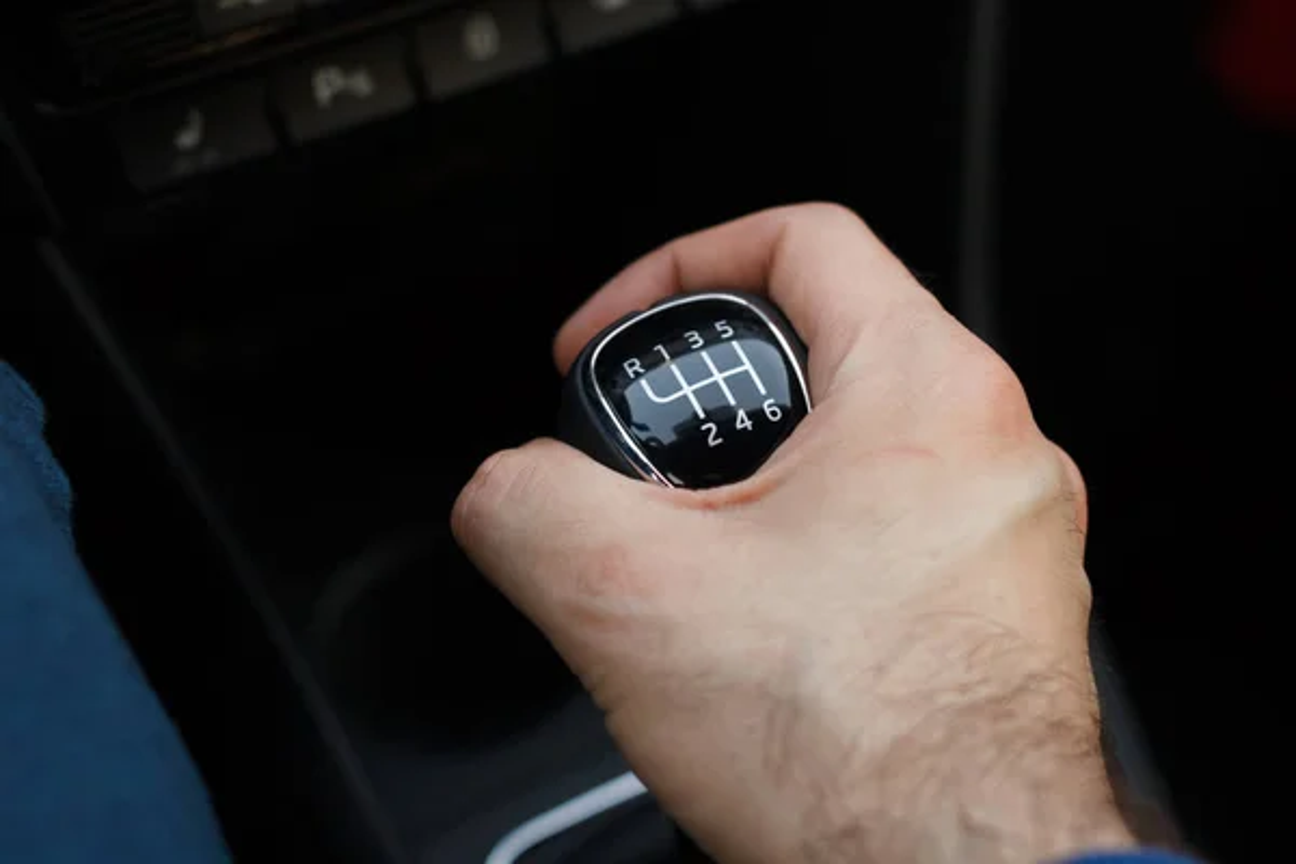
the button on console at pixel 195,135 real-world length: 2.9 cm.
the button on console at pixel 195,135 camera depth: 42.6 cm.
